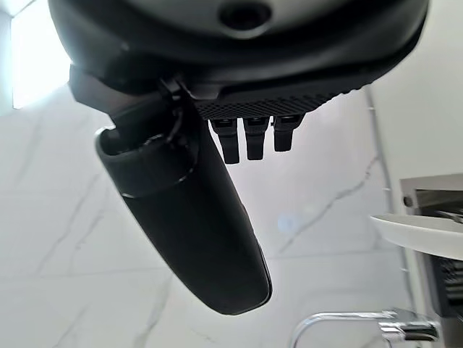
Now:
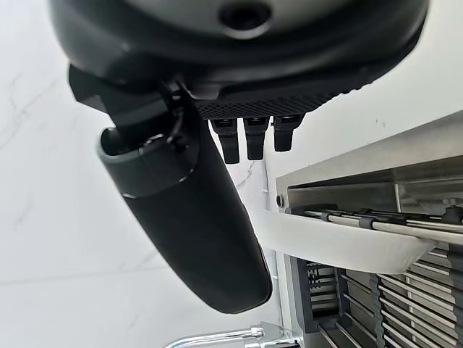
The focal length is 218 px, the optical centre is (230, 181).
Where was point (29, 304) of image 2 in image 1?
hidden
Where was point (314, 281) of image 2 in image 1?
[449, 274]
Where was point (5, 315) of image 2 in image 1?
hidden
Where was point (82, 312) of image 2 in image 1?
hidden
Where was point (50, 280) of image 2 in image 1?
hidden
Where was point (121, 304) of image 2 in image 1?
hidden
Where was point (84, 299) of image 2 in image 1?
hidden
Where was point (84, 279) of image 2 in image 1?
hidden
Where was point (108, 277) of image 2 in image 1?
hidden
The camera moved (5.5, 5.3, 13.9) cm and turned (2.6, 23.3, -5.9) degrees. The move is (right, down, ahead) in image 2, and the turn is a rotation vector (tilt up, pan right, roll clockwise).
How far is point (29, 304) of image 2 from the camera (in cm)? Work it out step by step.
Same point in image 1: hidden, so can't triangulate
Depth by eye ≈ 45.8 cm
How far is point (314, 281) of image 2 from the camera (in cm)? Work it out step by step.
Same point in image 1: (449, 274)
Lens distortion: small
Without the rotation = (449, 274) rotated by (-2.6, -23.3, 5.9) degrees = (312, 276)
Disparity in y = 276 - 281 = -5 px, too small to triangulate
Depth by eye ≈ 36.5 cm
